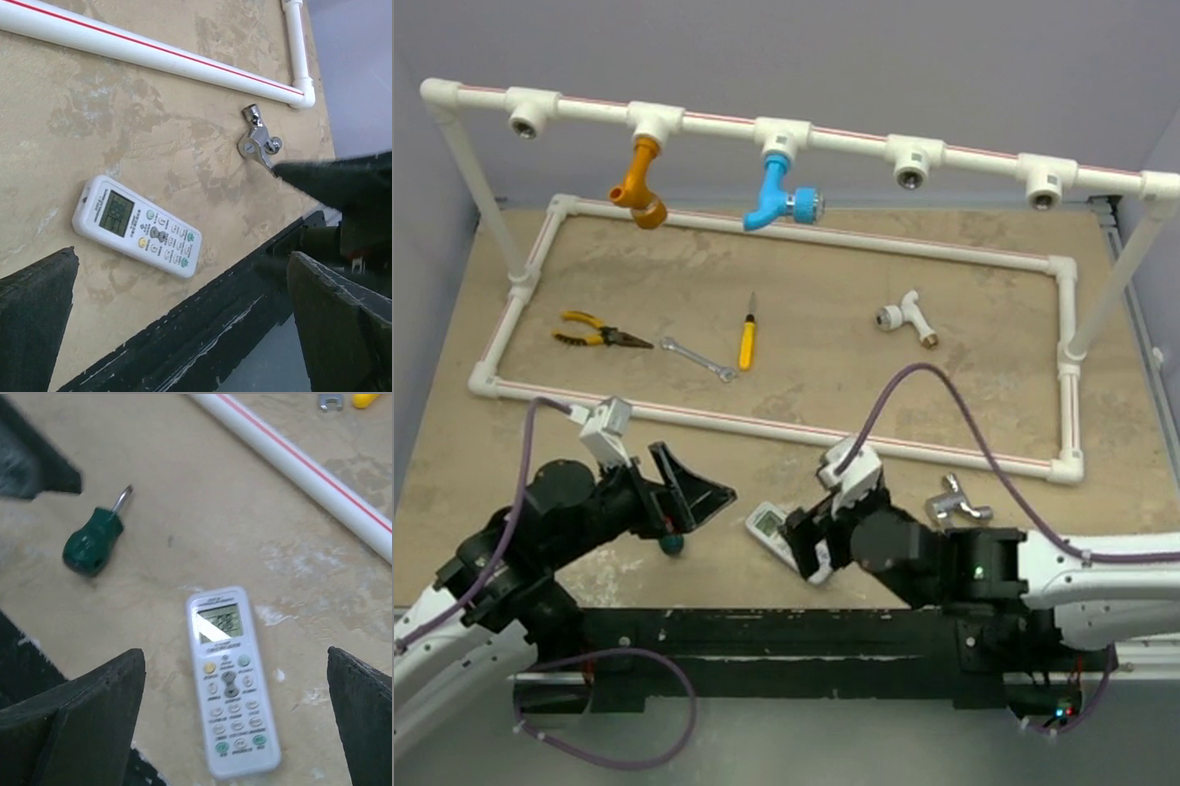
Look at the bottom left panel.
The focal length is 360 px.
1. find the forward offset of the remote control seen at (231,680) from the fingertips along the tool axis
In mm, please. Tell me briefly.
44 mm or so.
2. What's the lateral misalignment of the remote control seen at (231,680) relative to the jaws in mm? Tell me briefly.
Just about 5 mm to the left.
